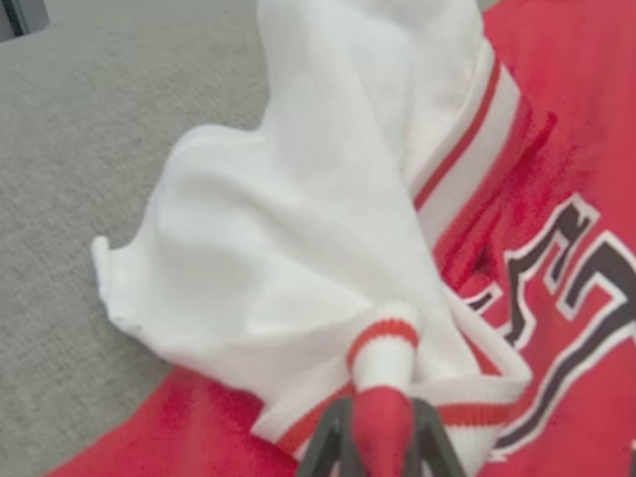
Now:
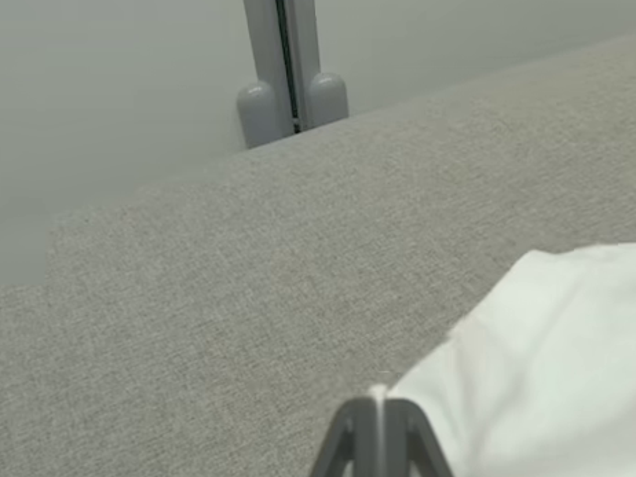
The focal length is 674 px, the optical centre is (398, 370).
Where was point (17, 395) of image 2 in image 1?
out of view
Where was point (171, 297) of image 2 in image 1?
out of view
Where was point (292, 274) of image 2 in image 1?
out of view
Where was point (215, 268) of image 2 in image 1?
out of view
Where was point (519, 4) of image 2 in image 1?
out of view
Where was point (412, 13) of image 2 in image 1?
out of view
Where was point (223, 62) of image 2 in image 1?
out of view
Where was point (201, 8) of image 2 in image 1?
out of view
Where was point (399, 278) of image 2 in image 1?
out of view
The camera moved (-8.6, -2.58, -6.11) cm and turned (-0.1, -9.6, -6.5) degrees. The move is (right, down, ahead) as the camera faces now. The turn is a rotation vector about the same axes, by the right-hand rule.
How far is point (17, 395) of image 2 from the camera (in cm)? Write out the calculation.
Same point in image 1: out of view, so can't triangulate
Estimated depth ≈ 25.0 cm
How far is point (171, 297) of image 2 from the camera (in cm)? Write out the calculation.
Same point in image 1: out of view, so can't triangulate
Estimated depth ≈ 28.0 cm
